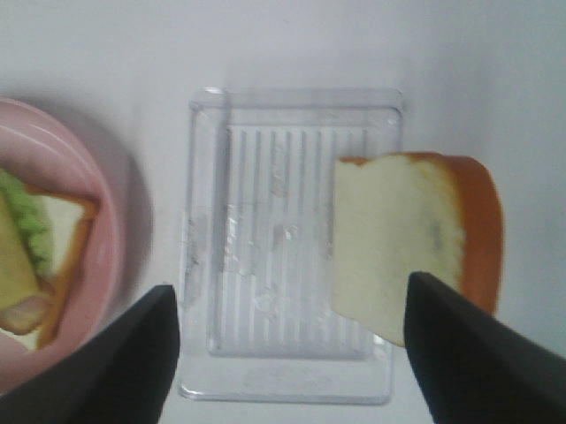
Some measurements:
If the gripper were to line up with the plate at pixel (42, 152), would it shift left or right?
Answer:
left
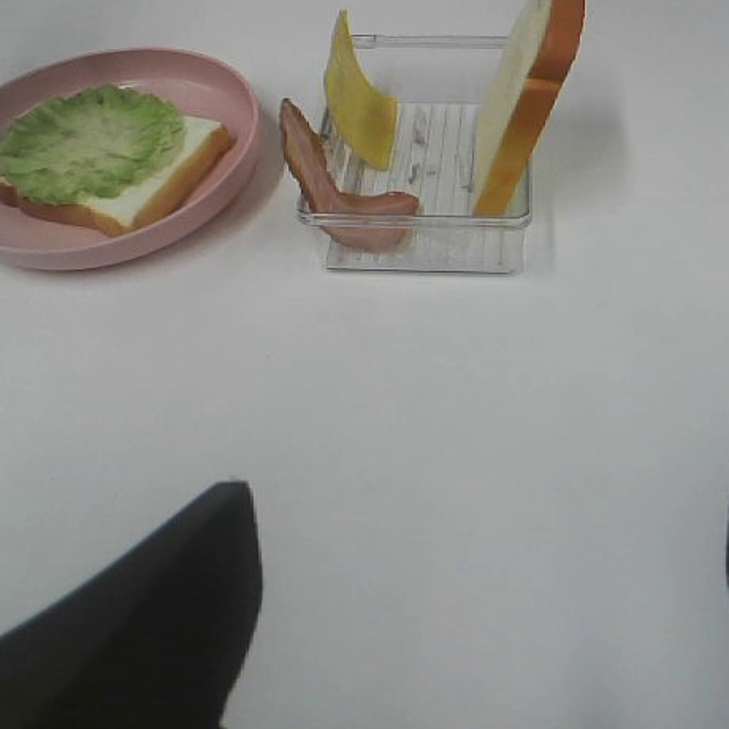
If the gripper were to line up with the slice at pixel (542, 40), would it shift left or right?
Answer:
right
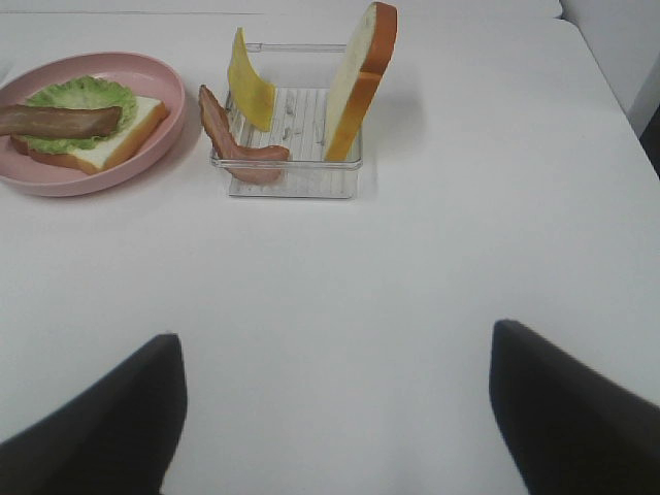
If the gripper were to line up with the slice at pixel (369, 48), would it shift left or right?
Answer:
right
